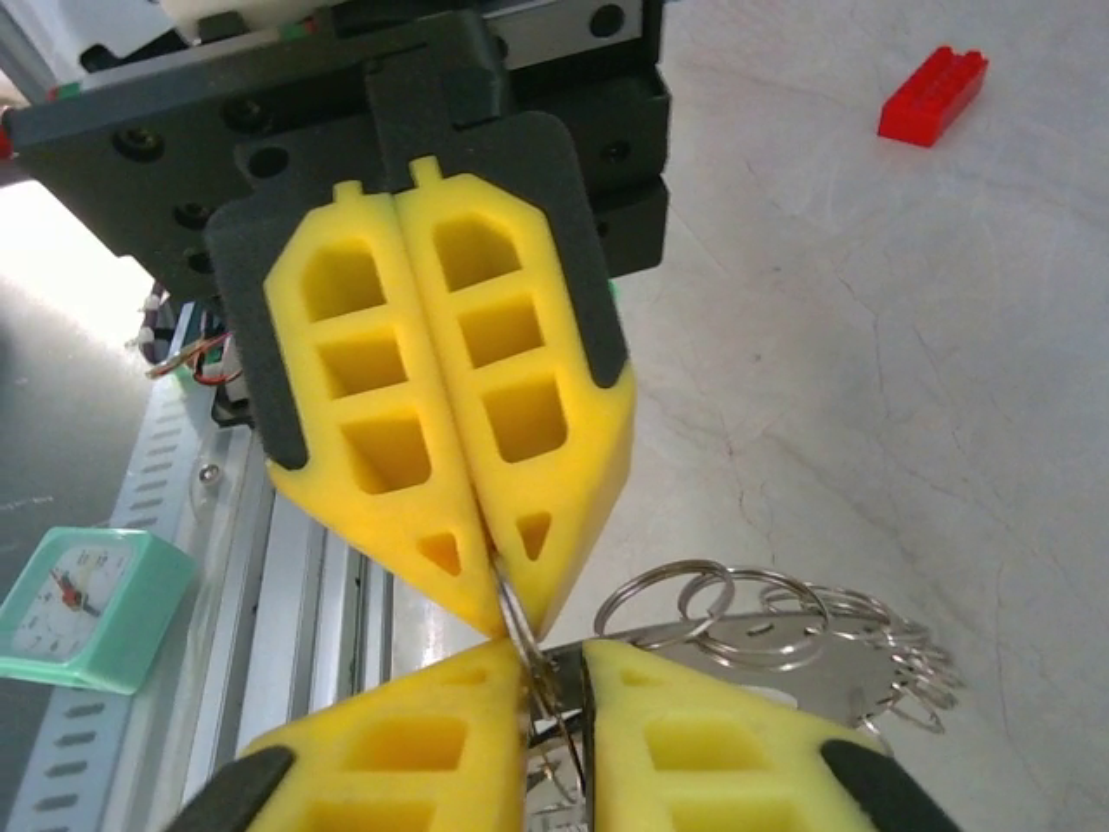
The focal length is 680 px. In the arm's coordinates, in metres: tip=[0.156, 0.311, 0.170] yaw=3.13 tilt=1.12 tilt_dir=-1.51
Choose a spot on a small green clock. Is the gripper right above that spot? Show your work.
Small green clock: pixel (87, 614)
Spot straight below the gripper: (634, 827)
Gap right in the picture ≈ -0.212 m
Gap up in the picture ≈ 0.076 m
Picture right, in the arm's axes = (cos(yaw), sin(yaw)) = (cos(3.13), sin(3.13)) = (-1.000, 0.012)
Picture up, in the arm's axes = (-sin(yaw), cos(yaw)) = (-0.012, -1.000)
Move = gap right * picture right + gap up * picture up = -0.212 * (-1.000, 0.012) + 0.076 * (-0.012, -1.000) = (0.211, -0.079) m
New position = tip + move = (0.156, 0.311) + (0.211, -0.079) = (0.367, 0.232) m
Distance to move = sqrt(0.211^2 + (-0.079)^2) = 0.225 m
Lined up (within 0.02 m)? 0.225 >= 0.02, so no
